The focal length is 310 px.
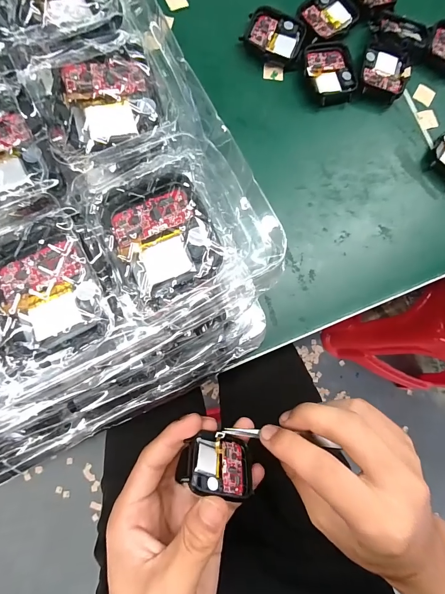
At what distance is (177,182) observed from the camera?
0.12 meters

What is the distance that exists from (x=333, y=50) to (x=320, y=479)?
0.979 feet

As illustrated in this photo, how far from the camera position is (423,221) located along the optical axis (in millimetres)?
234

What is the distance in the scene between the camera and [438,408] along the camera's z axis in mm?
992

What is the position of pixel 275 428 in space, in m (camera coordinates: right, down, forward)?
(0.034, 0.085, 0.199)

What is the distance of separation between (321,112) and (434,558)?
1.054ft

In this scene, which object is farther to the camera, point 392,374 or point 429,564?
point 392,374

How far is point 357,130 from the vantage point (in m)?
0.24

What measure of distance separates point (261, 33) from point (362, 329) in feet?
2.46

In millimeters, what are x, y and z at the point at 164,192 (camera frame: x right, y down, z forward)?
(-23, -41, 120)

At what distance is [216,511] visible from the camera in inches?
6.78

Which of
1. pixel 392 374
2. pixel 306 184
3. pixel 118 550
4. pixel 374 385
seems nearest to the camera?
pixel 118 550

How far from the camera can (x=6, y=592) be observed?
2.500 ft

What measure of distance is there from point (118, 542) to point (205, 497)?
0.210 feet

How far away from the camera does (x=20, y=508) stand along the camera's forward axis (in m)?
0.79

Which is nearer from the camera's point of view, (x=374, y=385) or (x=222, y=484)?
(x=222, y=484)

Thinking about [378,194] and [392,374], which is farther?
[392,374]

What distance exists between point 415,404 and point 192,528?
1034 mm

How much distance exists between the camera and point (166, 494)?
0.22 m

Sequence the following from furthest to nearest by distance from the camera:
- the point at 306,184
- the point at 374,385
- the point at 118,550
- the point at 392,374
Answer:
the point at 374,385
the point at 392,374
the point at 306,184
the point at 118,550

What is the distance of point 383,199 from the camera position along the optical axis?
0.766ft

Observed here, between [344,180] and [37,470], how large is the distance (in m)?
0.99

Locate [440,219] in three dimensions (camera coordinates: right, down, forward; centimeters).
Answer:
(16.7, -6.0, 23.6)
